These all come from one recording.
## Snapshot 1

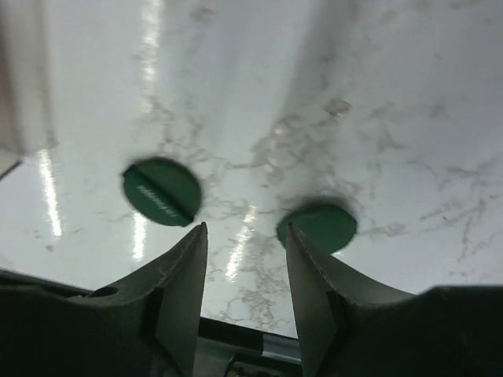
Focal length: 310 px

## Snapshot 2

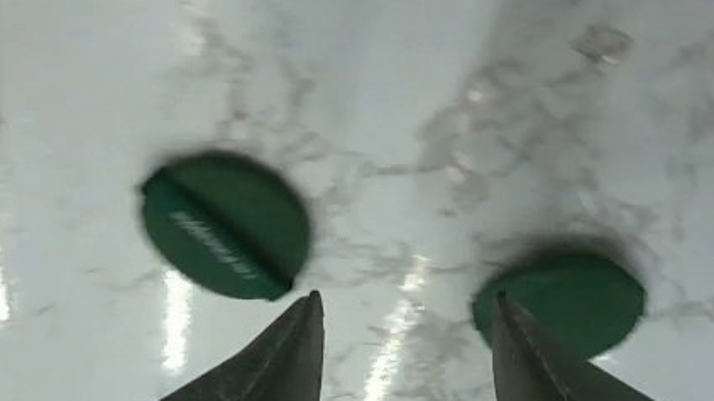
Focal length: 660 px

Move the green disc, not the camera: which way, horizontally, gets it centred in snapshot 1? right
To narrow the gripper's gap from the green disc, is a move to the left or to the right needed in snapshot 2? left
